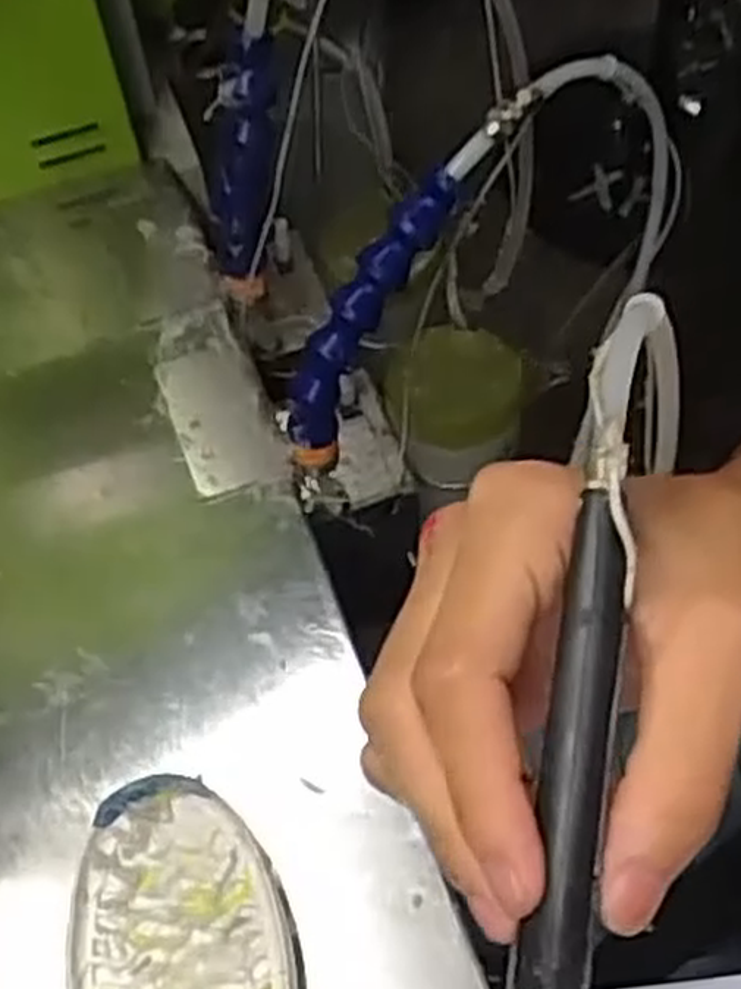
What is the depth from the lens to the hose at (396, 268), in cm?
49.6
